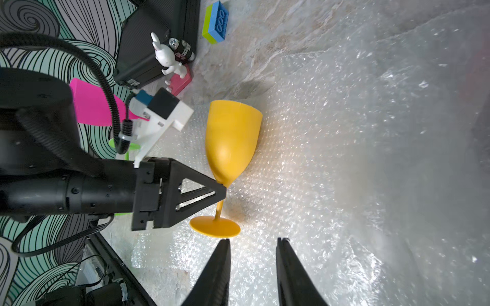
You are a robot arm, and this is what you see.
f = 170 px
With respect to the TCP, which is closer, the rabbit figurine or the bubble wrap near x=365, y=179? -> the bubble wrap
